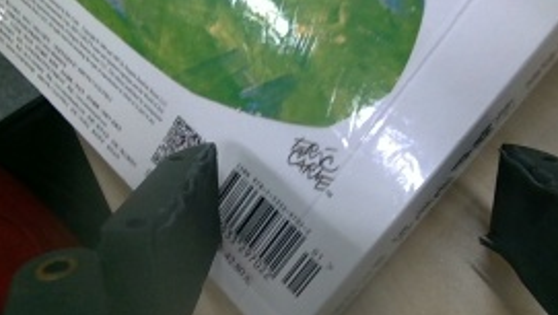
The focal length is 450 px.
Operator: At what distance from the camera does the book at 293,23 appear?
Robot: About 98 mm from the camera.
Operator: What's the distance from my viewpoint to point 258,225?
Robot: 105 mm or so.
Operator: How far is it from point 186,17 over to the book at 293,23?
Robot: Around 35 mm.
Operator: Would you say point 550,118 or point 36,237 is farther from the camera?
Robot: My answer is point 36,237.
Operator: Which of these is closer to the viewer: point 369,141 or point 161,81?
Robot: Point 369,141 is the nearer one.
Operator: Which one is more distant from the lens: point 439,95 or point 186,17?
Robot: Point 186,17 is farther.
